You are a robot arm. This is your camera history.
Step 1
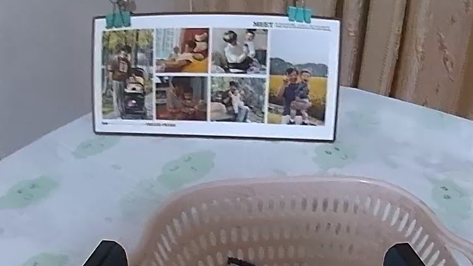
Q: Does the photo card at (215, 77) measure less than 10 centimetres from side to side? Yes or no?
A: No
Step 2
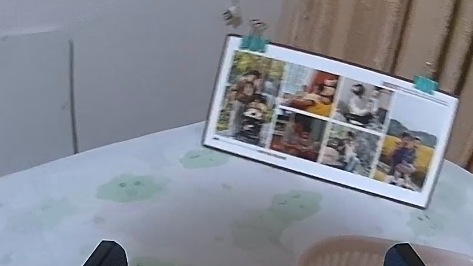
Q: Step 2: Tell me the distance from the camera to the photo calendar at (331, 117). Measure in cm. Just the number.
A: 41.0
